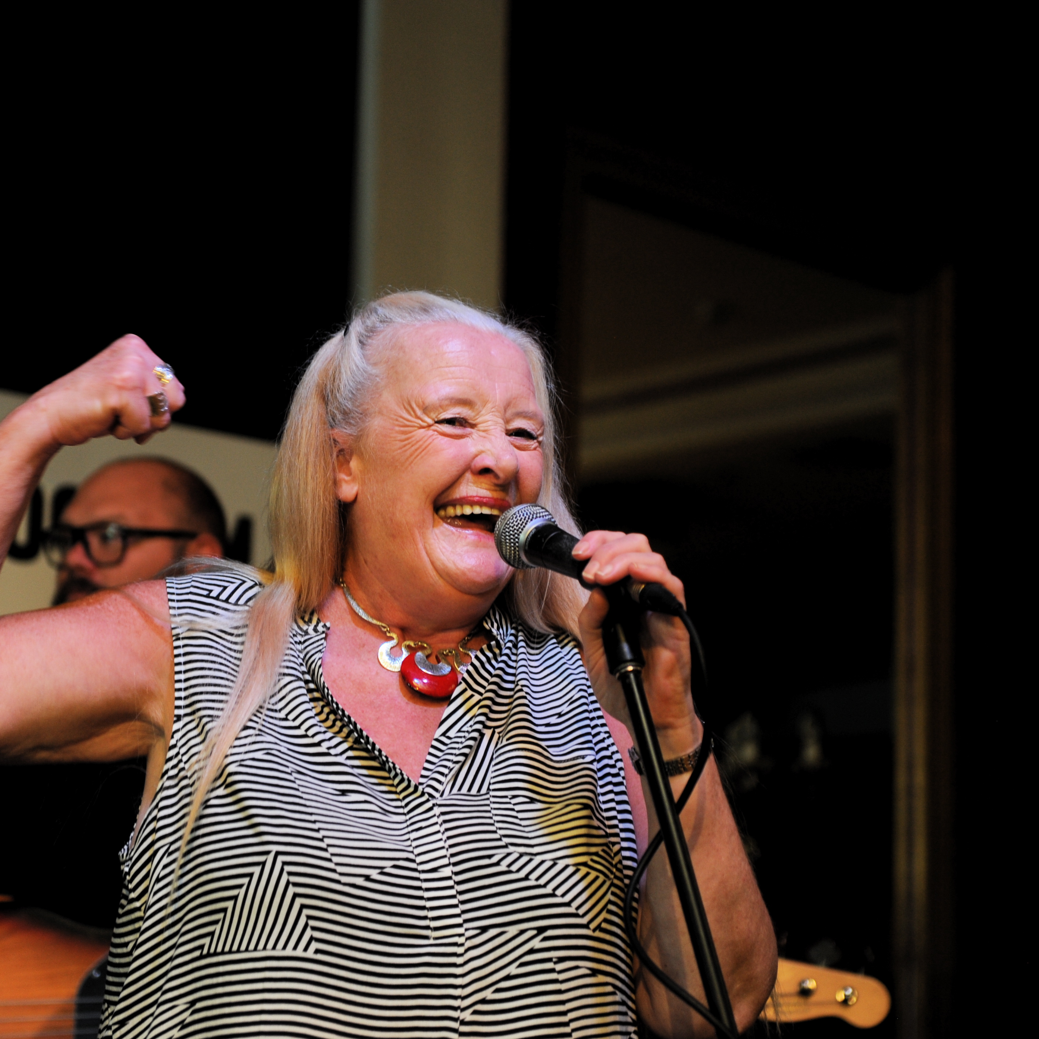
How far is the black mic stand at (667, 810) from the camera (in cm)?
134.7
